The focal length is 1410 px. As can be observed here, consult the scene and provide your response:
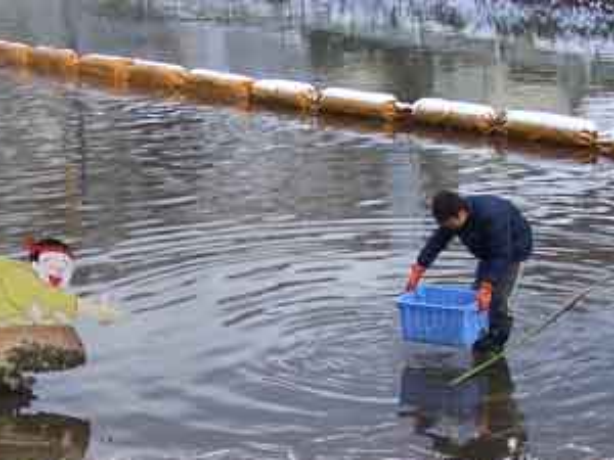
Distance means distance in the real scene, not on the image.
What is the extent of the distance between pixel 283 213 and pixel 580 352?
452cm

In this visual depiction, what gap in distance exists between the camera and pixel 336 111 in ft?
61.2

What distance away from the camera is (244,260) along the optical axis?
10799 mm

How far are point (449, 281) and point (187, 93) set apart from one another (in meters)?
11.9

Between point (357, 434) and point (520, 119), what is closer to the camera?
point (357, 434)

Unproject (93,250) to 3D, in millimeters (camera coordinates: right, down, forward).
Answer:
(-1717, 164, 11312)

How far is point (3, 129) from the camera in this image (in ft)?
59.4

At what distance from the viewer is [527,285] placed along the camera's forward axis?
9.89 meters

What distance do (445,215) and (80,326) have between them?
289 centimetres

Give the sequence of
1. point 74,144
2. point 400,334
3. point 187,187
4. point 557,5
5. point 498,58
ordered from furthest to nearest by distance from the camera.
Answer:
point 557,5
point 498,58
point 74,144
point 187,187
point 400,334

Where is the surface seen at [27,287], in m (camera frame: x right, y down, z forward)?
(-1.42, 0.29, 7.14)

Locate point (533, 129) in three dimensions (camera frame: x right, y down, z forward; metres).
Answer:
(2.58, -1.14, 16.13)

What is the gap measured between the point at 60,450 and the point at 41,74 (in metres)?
17.8

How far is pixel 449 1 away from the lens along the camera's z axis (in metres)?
37.4

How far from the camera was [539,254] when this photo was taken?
10832mm

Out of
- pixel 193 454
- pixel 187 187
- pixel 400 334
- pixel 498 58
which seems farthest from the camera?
pixel 498 58

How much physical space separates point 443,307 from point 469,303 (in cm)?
30

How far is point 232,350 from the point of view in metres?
8.61

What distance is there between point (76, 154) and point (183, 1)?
25.0 meters

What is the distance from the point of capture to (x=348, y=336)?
8755 millimetres

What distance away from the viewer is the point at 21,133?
1772 centimetres

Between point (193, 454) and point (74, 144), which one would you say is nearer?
point (193, 454)

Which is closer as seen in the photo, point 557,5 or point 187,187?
point 187,187
